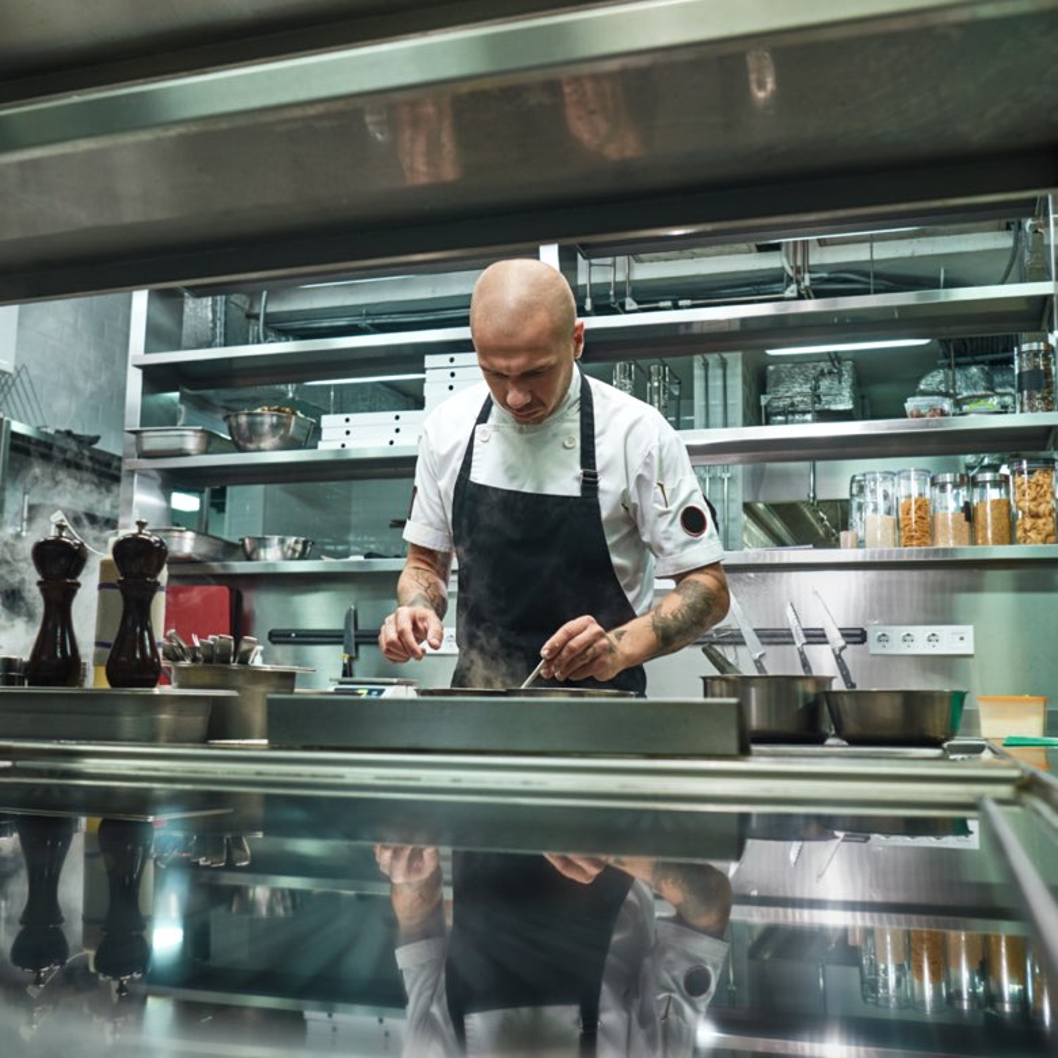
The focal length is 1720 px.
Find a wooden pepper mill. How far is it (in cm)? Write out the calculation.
Position in the image: (136, 609)
Endpoints: (132, 687), (141, 521)
Span in the image = sqrt((141 - 132)**2 + (687 - 521)**2) = 166 px
Real span ~ 29.5 cm
Distance = focal length * real span / span in the image = 1720 * 29.5 / 166 = 305.7 cm
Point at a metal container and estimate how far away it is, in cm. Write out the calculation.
Position in the image: (247, 699)
Endpoints: (172, 684), (288, 693)
Span in the image = sqrt((288 - 172)**2 + (693 - 684)**2) = 116 px
Real span ~ 20.6 cm
Distance = focal length * real span / span in the image = 1720 * 20.6 / 116 = 305.4 cm
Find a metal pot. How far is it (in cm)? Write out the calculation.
Position in the image: (895, 715)
Endpoints: (830, 715), (961, 716)
Span in the image = sqrt((961 - 830)**2 + (716 - 715)**2) = 131 px
Real span ~ 24.7 cm
Distance = focal length * real span / span in the image = 1720 * 24.7 / 131 = 324.3 cm
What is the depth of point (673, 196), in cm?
276.5
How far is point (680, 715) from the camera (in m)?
2.518
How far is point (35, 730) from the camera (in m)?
2.885
